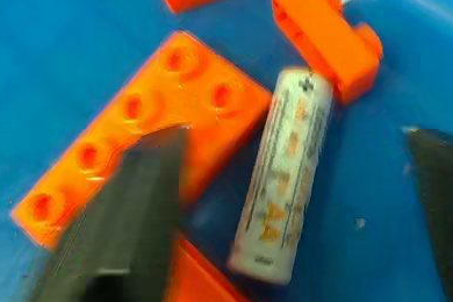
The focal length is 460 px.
For a two-finger grasp, how wide is the silver battery (cm)? Just the number.
1.4
Please estimate the real-world length of the silver battery, taking its longest visible dimension. (Unit: cm) Just the number.
4.9
Please tell me the depth of the silver battery as seen from the camera. (Unit: cm) Just the number.
10.1
